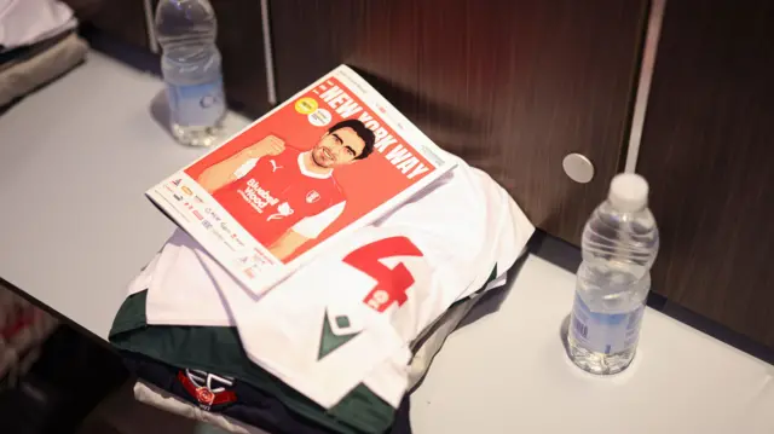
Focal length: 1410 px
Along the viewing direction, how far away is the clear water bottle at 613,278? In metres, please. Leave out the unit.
1.29

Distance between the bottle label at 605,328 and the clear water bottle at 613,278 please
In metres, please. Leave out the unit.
0.05

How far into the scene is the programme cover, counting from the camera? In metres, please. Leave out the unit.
1.34

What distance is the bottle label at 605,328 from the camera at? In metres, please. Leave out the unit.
1.27

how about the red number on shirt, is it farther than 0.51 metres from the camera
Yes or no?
Yes

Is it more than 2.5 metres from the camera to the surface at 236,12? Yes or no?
No

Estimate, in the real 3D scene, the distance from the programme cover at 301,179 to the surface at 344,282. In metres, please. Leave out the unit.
0.14

